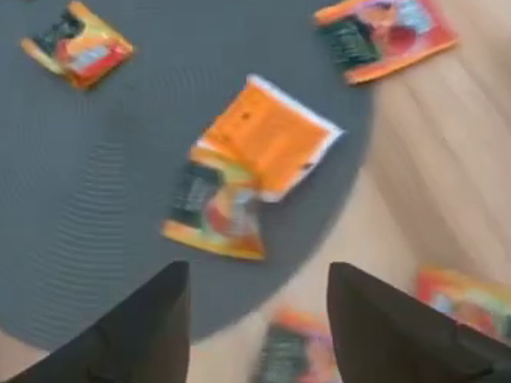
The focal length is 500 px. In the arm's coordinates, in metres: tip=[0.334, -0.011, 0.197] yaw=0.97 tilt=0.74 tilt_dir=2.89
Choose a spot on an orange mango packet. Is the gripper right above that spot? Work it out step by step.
Orange mango packet: at (213, 223)
Where the gripper would land: (336, 337)
Gap right in the picture ≈ -0.074 m
Gap up in the picture ≈ 0.073 m
Picture right, in the arm's axes = (cos(yaw), sin(yaw)) = (cos(0.97), sin(0.97)) = (0.565, 0.825)
Picture up, in the arm's axes = (-sin(yaw), cos(yaw)) = (-0.825, 0.565)
Move = gap right × picture right + gap up × picture up = -0.074 × (0.565, 0.825) + 0.073 × (-0.825, 0.565) = (-0.102, -0.020) m
Goal = tip + move = (0.334, -0.011) + (-0.102, -0.020) = (0.232, -0.031) m
Distance to move = √((-0.102)² + (-0.020)²) = 0.104 m
Lined up (within 0.02 m)? 0.104 ≥ 0.02, so no
